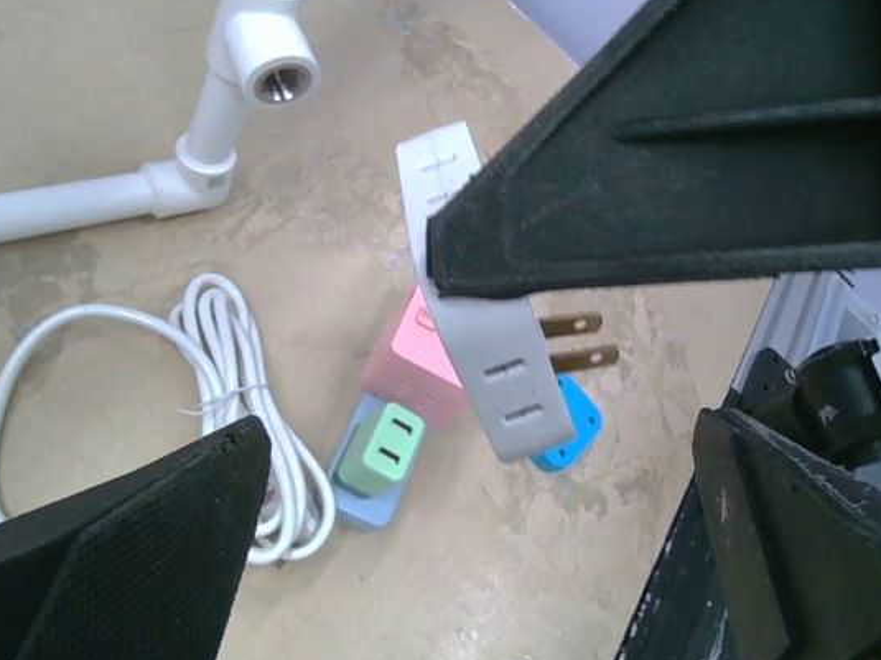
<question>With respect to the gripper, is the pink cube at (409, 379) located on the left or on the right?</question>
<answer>left</answer>
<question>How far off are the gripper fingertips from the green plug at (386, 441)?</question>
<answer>0.235 metres</answer>
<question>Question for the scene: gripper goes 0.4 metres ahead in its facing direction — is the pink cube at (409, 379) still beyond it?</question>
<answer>no</answer>
